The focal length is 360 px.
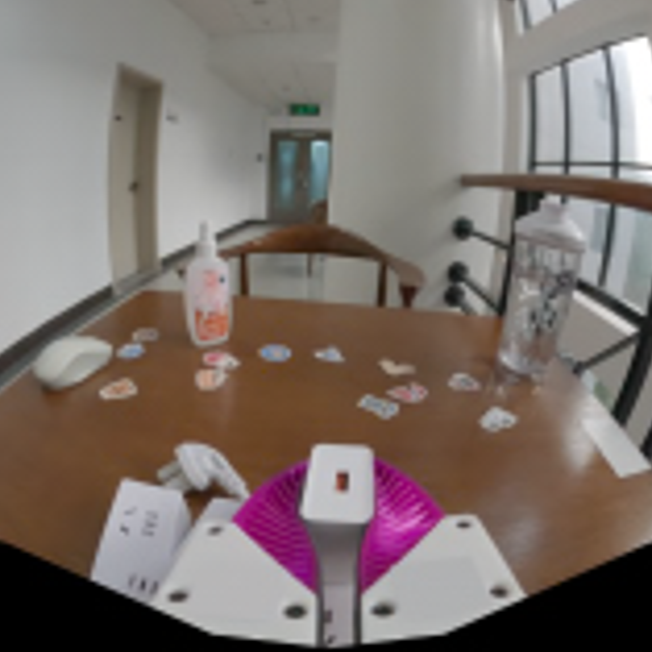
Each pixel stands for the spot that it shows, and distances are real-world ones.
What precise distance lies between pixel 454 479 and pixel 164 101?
13.766 ft

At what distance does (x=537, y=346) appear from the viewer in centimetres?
35.9

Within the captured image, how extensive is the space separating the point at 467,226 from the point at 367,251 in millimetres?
499

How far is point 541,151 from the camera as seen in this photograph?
471.2 cm

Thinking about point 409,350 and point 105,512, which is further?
point 409,350

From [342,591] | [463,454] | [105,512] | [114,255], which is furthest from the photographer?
[114,255]

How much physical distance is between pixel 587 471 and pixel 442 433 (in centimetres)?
14.5

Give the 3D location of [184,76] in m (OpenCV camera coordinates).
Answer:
(-1.695, -2.957, 3.319)

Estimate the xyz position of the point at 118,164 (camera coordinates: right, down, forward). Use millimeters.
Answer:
(-1974, -1522, 2775)

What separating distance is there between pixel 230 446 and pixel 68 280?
2678 mm

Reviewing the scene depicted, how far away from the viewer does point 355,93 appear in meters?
1.295

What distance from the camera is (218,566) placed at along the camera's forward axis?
0.243ft

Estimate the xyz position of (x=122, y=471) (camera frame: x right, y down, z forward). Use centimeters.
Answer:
(-15.5, 11.1, 22.8)

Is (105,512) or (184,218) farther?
(184,218)

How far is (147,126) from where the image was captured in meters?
2.963

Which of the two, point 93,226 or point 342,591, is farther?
point 93,226

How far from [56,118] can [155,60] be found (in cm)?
163.3

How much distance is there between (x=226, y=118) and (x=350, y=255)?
17.093 feet

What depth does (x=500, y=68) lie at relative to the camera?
122.8 cm

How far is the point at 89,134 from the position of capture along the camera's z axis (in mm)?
2063

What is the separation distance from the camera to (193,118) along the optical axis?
3.839m

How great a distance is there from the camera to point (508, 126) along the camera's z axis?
16.429 feet

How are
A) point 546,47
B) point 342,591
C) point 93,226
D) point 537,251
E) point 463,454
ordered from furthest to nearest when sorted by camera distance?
1. point 546,47
2. point 93,226
3. point 537,251
4. point 463,454
5. point 342,591
